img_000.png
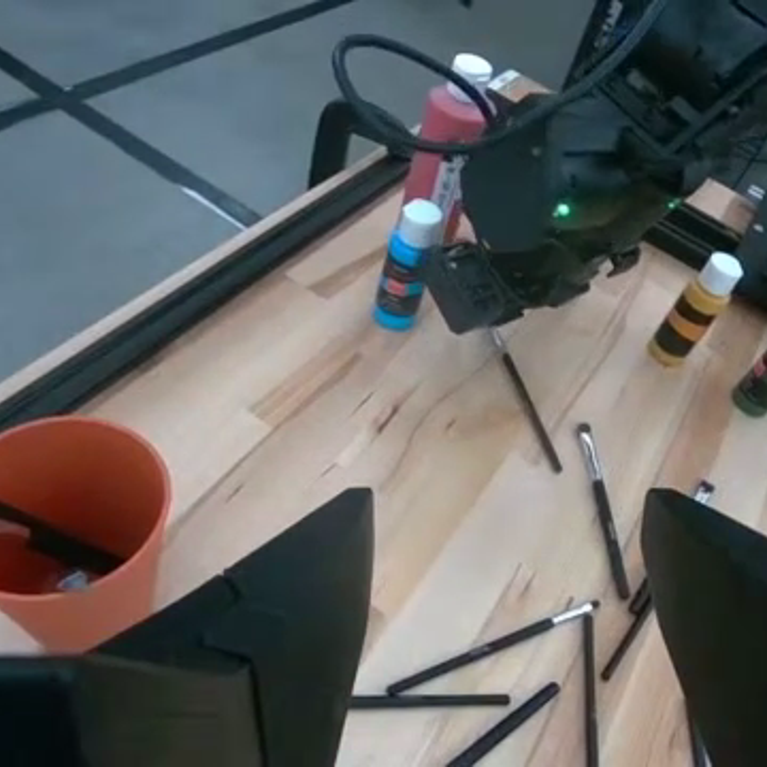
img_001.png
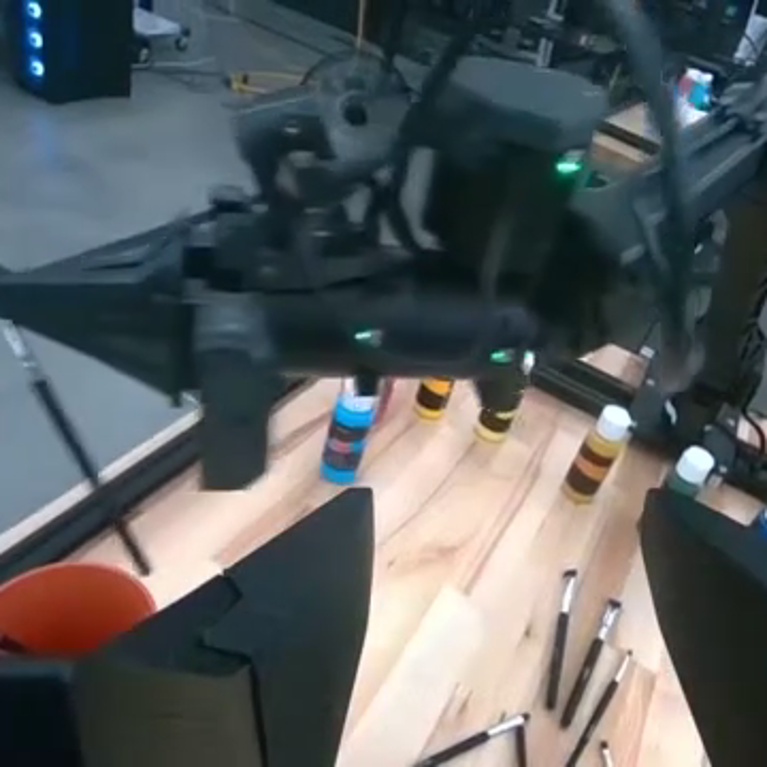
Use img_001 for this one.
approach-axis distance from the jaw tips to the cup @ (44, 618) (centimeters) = 18.9
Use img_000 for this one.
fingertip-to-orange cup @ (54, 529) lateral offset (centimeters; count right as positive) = -18.8
